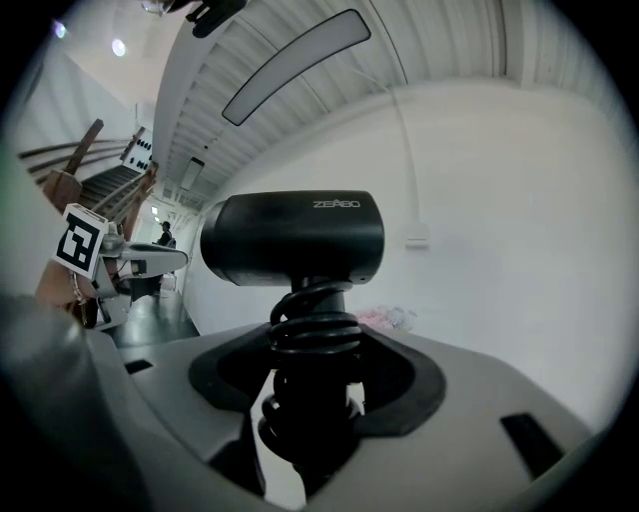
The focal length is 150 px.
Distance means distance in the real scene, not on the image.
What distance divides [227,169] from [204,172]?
0.533 m

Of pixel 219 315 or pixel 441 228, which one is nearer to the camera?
pixel 441 228

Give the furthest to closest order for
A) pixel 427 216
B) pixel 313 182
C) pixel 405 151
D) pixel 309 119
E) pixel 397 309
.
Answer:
pixel 309 119
pixel 313 182
pixel 405 151
pixel 427 216
pixel 397 309

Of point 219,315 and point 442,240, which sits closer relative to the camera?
point 442,240

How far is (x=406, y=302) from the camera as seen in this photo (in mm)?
491

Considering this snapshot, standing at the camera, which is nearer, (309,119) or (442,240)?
(442,240)

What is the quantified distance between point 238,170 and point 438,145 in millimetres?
2609

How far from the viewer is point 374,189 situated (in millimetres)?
679

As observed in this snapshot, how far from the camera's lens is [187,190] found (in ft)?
6.886

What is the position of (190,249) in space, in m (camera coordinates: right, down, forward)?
(-2.917, -0.087, 2.783)

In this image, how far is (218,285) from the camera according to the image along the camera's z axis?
1395 millimetres

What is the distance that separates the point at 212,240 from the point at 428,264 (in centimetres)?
61.3

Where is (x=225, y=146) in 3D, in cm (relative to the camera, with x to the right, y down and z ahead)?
(-127.6, -144.4, 158.4)

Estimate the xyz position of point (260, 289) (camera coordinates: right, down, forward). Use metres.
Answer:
(-0.405, 0.246, 0.972)

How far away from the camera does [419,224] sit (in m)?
0.496

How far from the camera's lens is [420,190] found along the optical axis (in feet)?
1.797

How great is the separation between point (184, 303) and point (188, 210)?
2444 millimetres

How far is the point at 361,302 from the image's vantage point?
58.6 centimetres

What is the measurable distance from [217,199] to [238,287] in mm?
2136

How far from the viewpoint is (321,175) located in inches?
36.19

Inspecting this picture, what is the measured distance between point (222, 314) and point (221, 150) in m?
2.126

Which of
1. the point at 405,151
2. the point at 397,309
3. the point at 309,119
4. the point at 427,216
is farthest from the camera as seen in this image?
the point at 309,119

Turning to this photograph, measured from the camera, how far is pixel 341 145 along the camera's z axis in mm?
892
